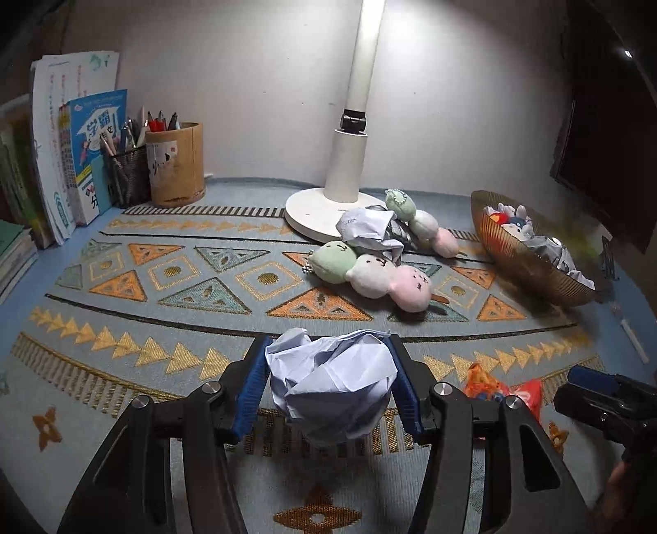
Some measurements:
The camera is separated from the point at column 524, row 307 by 241 mm.
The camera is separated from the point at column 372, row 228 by 216 mm.
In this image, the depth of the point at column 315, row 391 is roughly 76 mm.
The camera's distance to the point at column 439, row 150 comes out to 366 mm.
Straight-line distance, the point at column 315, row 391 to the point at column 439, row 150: 432 mm.
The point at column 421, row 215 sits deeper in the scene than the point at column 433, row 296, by 64 mm.
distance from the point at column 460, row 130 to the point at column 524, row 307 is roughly 307 mm
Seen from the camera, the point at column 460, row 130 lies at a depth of 340 mm.
